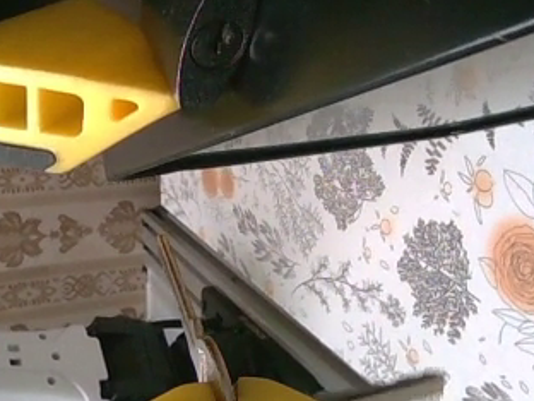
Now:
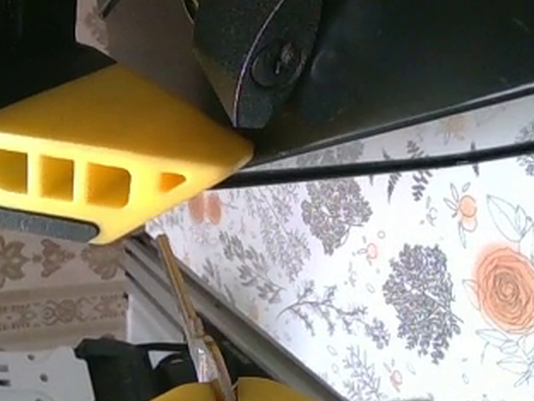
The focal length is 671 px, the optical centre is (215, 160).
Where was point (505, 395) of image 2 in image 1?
[524, 376]
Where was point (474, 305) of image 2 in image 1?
[491, 284]
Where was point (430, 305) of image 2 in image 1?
[446, 283]
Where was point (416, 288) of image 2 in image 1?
[431, 266]
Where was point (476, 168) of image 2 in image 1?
[491, 139]
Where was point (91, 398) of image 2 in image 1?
[104, 375]
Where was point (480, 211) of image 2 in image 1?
[496, 186]
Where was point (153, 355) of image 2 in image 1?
[168, 333]
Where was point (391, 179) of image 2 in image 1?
[403, 151]
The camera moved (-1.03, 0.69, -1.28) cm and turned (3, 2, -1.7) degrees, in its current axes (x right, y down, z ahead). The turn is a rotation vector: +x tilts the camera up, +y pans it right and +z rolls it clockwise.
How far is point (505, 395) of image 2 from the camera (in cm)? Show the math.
Match in image 1: (524, 376)
Lens distortion: small
Corrected for the turn = (524, 376) rotated by (-3, -2, 1.7) degrees = (494, 421)
Parallax in y = 421 - 395 = 26 px
Pixels from centre = 421 - 160 = 261 px
Depth = (focal length * move down - pixels from centre * move ahead) / parallax = (671 * 0.69 - 261 * (-1.28)) / 26 = (462.99 - (-334.08)) / 26 = 797.07 / 26 = 30.7 cm
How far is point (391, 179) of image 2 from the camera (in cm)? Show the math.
Match in image 1: (403, 151)
Lens distortion: small
Corrected for the turn = (403, 151) rotated by (-3, -2, 1.7) degrees = (378, 191)
Parallax in x = 378 - 391 = -13 px
Pixels from centre = 378 - 215 = 163 px
Depth = (focal length * move right - pixels from centre * move ahead) / parallax = (671 * (-1.03) - 163 * (-1.28)) / (-13) = (-691.13 - (-208.64)) / (-13) = -482.49 / (-13) = 37.1 cm
